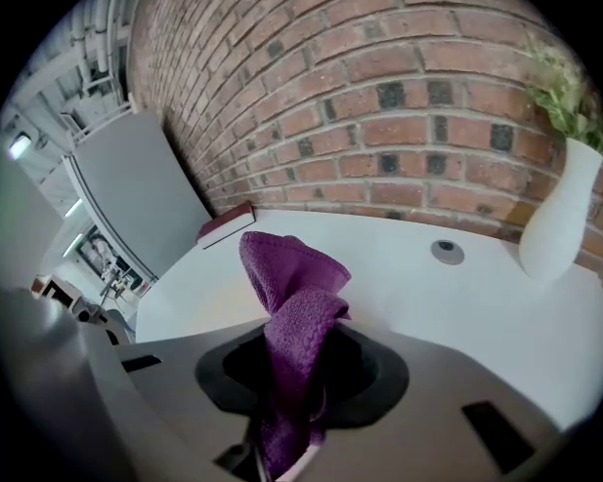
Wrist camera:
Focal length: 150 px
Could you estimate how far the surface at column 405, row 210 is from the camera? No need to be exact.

27 cm

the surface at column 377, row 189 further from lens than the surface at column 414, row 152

Yes

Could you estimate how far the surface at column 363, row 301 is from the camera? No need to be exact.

18 cm

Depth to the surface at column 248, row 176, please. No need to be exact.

51 cm

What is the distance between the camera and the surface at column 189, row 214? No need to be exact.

77 cm

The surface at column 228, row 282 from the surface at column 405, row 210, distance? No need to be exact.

42 cm

